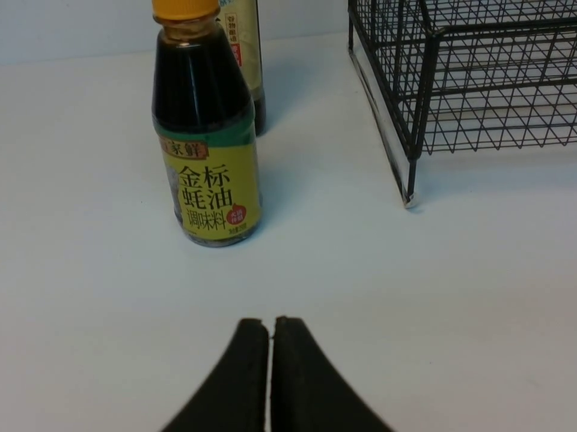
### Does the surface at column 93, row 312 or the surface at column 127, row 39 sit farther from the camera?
The surface at column 127, row 39.

